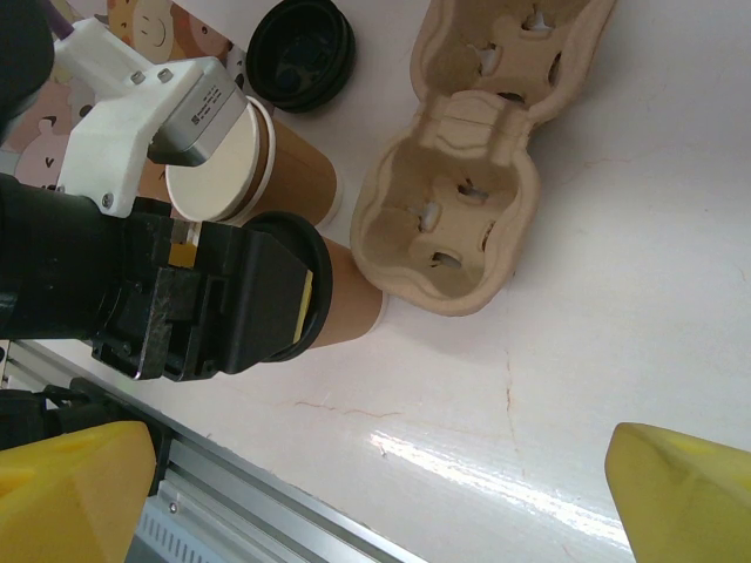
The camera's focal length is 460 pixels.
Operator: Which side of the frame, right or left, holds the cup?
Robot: left
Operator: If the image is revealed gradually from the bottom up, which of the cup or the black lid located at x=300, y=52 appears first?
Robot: the cup
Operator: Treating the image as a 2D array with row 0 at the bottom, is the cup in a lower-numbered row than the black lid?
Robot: yes
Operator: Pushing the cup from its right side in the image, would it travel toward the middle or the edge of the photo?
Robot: the edge
